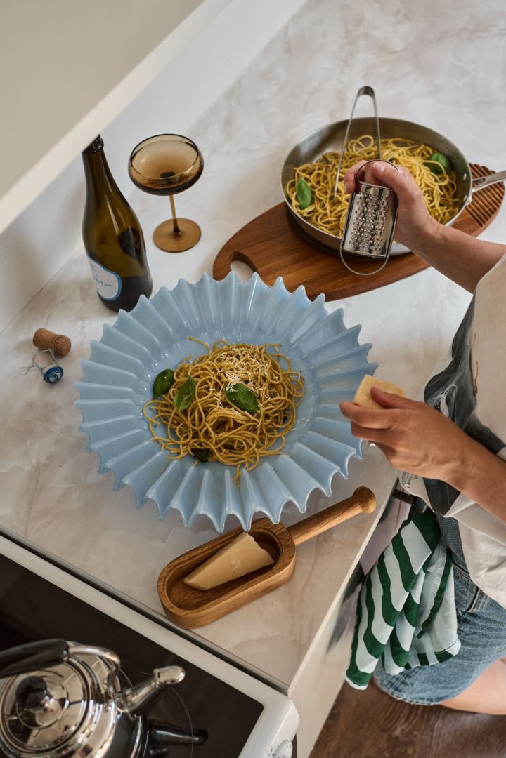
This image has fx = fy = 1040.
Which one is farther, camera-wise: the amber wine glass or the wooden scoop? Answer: The amber wine glass
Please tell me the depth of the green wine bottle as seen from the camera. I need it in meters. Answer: Approx. 1.45 metres
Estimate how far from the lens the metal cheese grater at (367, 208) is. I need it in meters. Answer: Approx. 1.38 metres
